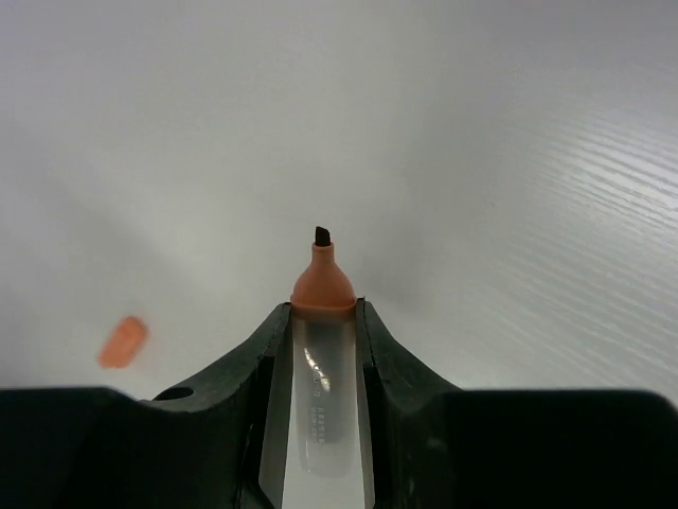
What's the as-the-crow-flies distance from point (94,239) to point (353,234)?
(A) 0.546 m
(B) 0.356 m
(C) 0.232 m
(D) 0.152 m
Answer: C
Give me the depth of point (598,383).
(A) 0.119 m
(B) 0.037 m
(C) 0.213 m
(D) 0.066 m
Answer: C
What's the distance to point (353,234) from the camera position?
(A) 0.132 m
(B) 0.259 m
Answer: B
